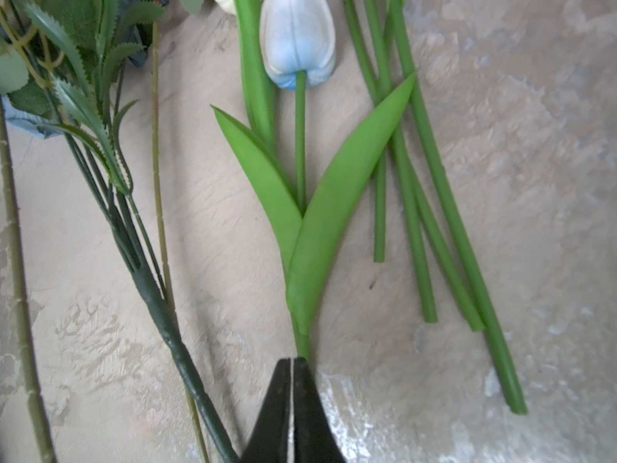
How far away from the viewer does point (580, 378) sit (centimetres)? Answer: 9.6 cm.
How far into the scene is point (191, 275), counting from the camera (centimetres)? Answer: 15.7 cm.
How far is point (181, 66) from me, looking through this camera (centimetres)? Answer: 18.0 cm.
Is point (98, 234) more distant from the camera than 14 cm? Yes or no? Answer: Yes.
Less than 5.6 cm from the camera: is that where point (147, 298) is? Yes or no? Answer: No.
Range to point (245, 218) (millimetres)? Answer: 149 mm.
